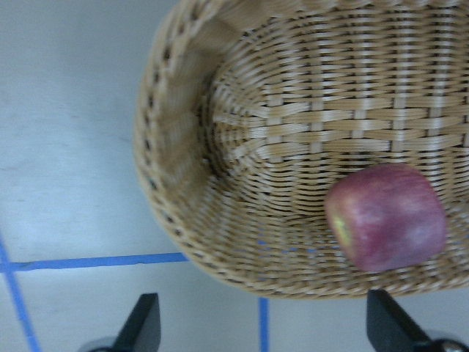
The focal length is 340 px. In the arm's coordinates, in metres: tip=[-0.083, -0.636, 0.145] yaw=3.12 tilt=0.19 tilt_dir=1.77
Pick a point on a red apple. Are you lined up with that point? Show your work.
Red apple: at (386, 219)
Going straight down, the gripper lands at: (243, 200)
Gap right in the picture ~ 0.091 m
Gap up in the picture ~ 0.006 m, ignoring height (the point only appears below the landing spot because of the viewpoint)
Picture right, in the arm's axes = (cos(yaw), sin(yaw)) = (cos(3.12), sin(3.12)) = (-1.000, 0.022)
Picture up, in the arm's axes = (-sin(yaw), cos(yaw)) = (-0.022, -1.000)
Move = gap right * picture right + gap up * picture up = 0.091 * (-1.000, 0.022) + 0.006 * (-0.022, -1.000) = (-0.091, -0.004) m
New position = tip + move = (-0.083, -0.636) + (-0.091, -0.004) = (-0.174, -0.640) m
Length of the move = sqrt((-0.091)**2 + (-0.004)**2) = 0.091 m
Lined up (within 0.02 m)? 0.091 >= 0.02, so no
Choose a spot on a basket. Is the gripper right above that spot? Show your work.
Basket: at (271, 99)
Going straight down, the gripper lands at: (243, 200)
Gap right in the picture ~ 0.022 m
Gap up in the picture ~ 0.082 m
Picture right, in the arm's axes = (cos(yaw), sin(yaw)) = (cos(3.12), sin(3.12)) = (-1.000, 0.022)
Picture up, in the arm's axes = (-sin(yaw), cos(yaw)) = (-0.022, -1.000)
Move = gap right * picture right + gap up * picture up = 0.022 * (-1.000, 0.022) + 0.082 * (-0.022, -1.000) = (-0.024, -0.082) m
New position = tip + move = (-0.083, -0.636) + (-0.024, -0.082) = (-0.107, -0.718) m
Length of the move = sqrt((-0.024)**2 + (-0.082)**2) = 0.085 m
Lined up (within 0.02 m)? 0.085 >= 0.02, so no
